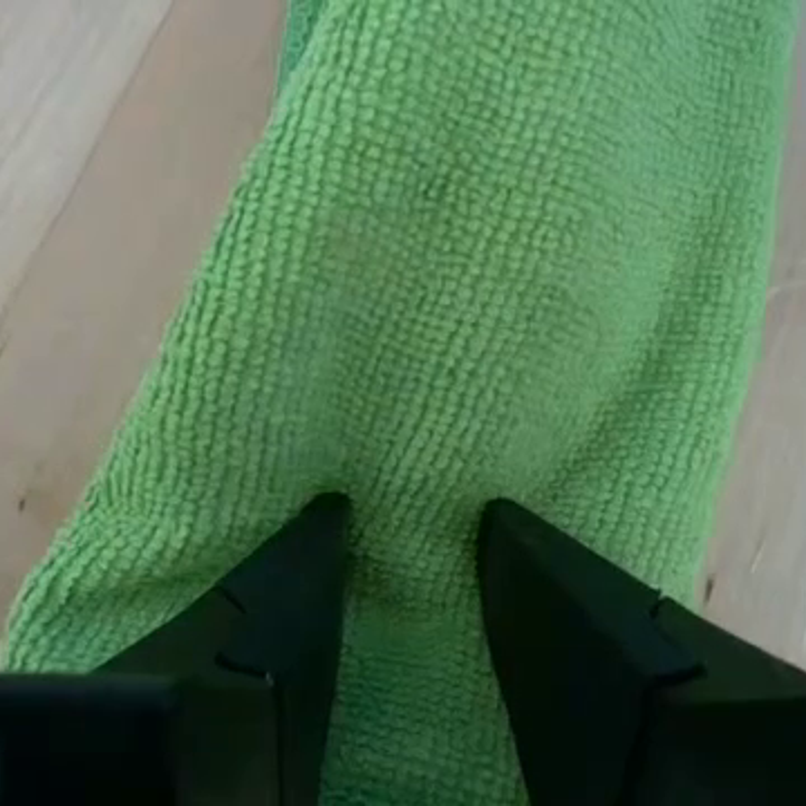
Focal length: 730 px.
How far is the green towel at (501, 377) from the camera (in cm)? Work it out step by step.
Real span ≈ 7.7 cm
Endpoints: (209, 255), (718, 469)
Span in the image = √((718 - 209)² + (469 - 255)²) = 552 px
Distance = focal length · real span / span in the image = 730 · 7.7 / 552 = 10.2 cm
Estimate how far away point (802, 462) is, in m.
0.106
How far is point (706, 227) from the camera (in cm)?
10.6
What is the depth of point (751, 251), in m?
0.105
